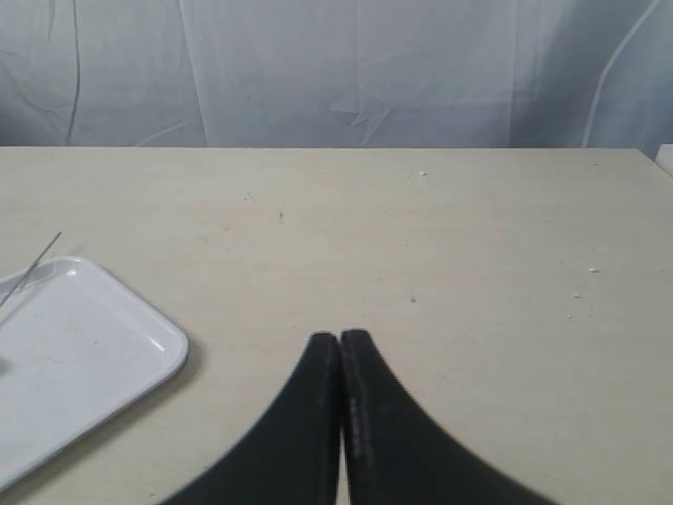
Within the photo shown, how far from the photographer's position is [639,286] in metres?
0.432

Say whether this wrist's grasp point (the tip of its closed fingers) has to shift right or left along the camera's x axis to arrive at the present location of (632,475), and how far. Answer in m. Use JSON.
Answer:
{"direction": "right", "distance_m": 0.164}

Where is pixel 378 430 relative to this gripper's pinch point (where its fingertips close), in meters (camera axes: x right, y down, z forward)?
(0.005, -0.004, -0.043)

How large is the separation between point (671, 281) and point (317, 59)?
53.6 cm

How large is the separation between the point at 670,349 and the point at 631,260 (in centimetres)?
11.2

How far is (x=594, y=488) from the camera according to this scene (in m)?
0.284

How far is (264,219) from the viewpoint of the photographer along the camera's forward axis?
533 mm

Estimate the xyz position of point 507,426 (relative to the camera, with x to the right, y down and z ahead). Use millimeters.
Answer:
(105, 119, 318)

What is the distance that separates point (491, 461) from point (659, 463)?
95 millimetres

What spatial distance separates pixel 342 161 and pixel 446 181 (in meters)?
0.136

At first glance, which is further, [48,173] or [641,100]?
[641,100]

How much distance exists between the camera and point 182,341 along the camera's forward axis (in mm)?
373

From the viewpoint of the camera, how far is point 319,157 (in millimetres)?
669

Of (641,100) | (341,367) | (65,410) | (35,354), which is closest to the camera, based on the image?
(341,367)

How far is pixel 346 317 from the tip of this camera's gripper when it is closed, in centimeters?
28.5

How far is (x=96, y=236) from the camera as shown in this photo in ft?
1.661

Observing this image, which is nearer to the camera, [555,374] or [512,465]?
[512,465]

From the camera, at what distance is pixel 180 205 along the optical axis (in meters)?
0.560

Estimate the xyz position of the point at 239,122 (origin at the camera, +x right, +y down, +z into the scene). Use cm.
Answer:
(-15.4, -17.4, 83.5)

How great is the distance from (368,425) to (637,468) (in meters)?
0.291

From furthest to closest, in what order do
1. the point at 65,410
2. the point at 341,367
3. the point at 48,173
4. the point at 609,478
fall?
1. the point at 48,173
2. the point at 65,410
3. the point at 609,478
4. the point at 341,367

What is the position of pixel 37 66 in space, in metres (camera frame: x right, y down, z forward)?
(-0.474, -0.261, 0.834)

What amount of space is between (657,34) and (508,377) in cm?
59.5

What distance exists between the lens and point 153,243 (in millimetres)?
495

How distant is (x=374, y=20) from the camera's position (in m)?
0.724

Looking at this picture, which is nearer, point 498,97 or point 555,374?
point 555,374

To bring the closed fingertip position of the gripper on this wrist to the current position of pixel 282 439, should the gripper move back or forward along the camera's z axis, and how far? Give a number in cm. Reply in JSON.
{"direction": "back", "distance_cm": 4.5}
